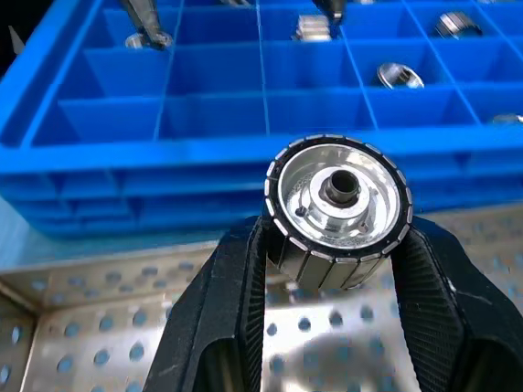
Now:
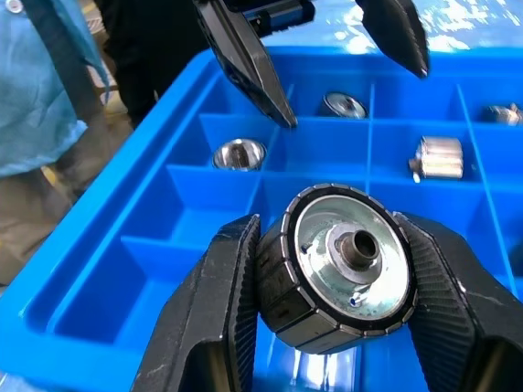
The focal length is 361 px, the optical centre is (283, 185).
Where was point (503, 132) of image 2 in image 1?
[359, 8]
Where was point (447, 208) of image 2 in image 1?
[321, 63]
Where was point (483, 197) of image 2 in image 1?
[344, 49]
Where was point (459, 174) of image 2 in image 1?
[327, 38]
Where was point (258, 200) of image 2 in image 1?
[173, 74]
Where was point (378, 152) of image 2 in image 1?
[267, 34]
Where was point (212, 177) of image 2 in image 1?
[128, 56]
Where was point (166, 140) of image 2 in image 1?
[77, 28]
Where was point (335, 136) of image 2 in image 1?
[229, 23]
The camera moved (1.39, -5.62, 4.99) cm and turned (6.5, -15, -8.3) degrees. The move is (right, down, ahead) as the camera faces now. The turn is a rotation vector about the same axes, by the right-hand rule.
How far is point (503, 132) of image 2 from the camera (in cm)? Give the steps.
Same point in image 1: (359, 8)
Lens distortion: small
Without the rotation = (359, 8) rotated by (-6.5, 15, 8.3) degrees = (484, 61)
Disparity in y = 61 - 132 = -71 px
Pixels from centre = 61 - 185 = -124 px
Depth = (focal length * move down - pixels from centre * move ahead) / disparity = (361 * (-5.62) - (-124) * 4.99) / (-71) = (-2028.82 - (-618.76)) / (-71) = -1410.06 / (-71) = 19.9 cm
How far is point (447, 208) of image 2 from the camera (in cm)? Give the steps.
Same point in image 1: (321, 63)
Lens distortion: small
Without the rotation = (321, 63) rotated by (-6.5, 15, 8.3) degrees = (434, 114)
Disparity in y = 114 - 208 = -94 px
Pixels from centre = 114 - 185 = -71 px
Depth = (focal length * move down - pixels from centre * move ahead) / disparity = (361 * (-5.62) - (-71) * 4.99) / (-94) = (-2028.82 - (-354.29)) / (-94) = -1674.53 / (-94) = 17.8 cm
